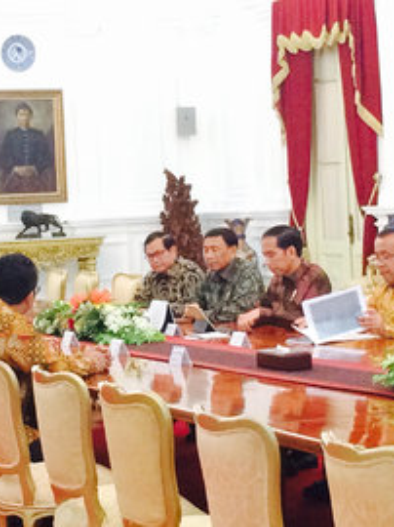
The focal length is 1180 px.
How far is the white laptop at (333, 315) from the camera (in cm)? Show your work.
Opposite edges: (298, 329), (365, 329)
True span ≈ 30.8 cm
Apparent span = 365 - 298 = 67 px
Distance from the camera = focal length * true span / apparent span = 1180 * 30.8 / 67 = 542.4 cm
